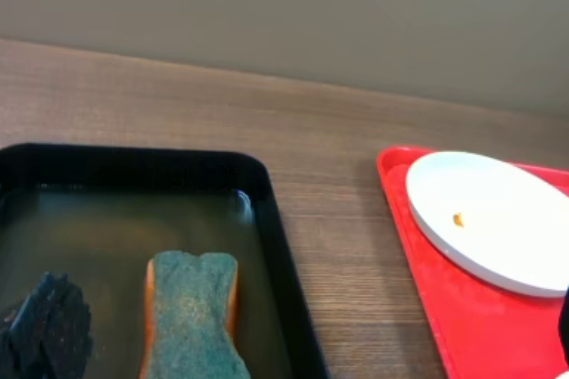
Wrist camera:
axial distance tip to the plate at pixel column 497, row 218: 0.295m
pre-approach end effector alignment for the green-faced orange sponge at pixel column 193, row 369: left by 0.064m, down by 0.130m
the plate at pixel column 497, row 218 side relative to gripper (left/right): right
